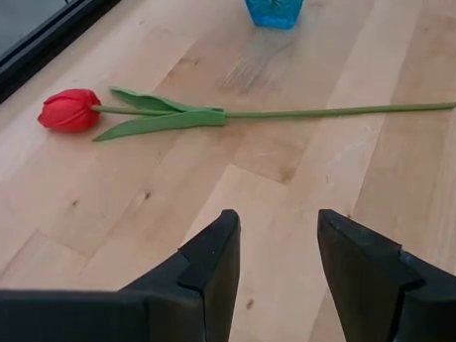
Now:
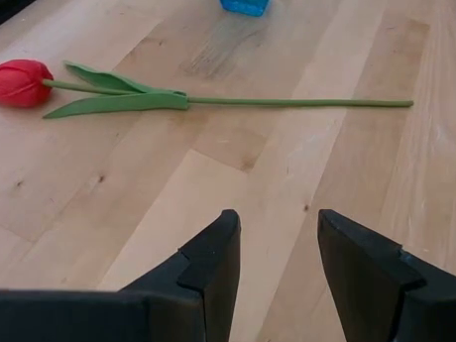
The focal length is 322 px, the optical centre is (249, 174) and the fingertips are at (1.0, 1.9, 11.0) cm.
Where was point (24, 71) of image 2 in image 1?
[75, 99]
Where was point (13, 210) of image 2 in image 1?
[70, 228]
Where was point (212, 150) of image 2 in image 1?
[251, 163]
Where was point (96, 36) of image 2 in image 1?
[137, 61]
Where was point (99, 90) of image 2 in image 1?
[142, 112]
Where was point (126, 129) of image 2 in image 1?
[168, 148]
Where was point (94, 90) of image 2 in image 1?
[138, 112]
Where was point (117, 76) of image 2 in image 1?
[158, 98]
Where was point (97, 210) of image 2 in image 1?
[145, 225]
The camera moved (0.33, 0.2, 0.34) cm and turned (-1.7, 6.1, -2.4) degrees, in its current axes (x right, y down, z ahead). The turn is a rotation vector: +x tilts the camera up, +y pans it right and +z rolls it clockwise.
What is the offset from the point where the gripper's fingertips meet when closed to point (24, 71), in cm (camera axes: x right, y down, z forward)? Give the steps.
Match in image 1: (75, 99)
Lens distortion: small
Without the rotation = (75, 99) rotated by (1.7, -6.1, 2.4) degrees = (30, 75)
Parallax in x = 30 - 24 = 6 px, too small to triangulate
Depth by eye ≈ 22.1 cm
Right of the camera ≈ -15.7 cm
Down from the camera ≈ -7.1 cm
From the fingertips = (right, down, depth) - fingertips = (-15.7, -7.1, 22.1) - (1.0, 1.9, 11.0) = (-16.7, -9.0, 11.1) cm
Is that point where the fingertips would close? no
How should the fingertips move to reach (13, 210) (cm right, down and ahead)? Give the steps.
Match in image 1: (70, 228)
Lens distortion: small
Without the rotation = (70, 228) rotated by (1.7, -6.1, 2.4) degrees = (21, 213)
Parallax in x = 21 - 13 = 8 px, too small to triangulate
Depth by eye ≈ 19.7 cm
Right of the camera ≈ -14.6 cm
Down from the camera ≈ 2.3 cm
From the fingertips = (right, down, depth) - fingertips = (-14.6, 2.3, 19.7) - (1.0, 1.9, 11.0) = (-15.6, 0.4, 8.7) cm
Is that point where the fingertips would close? no
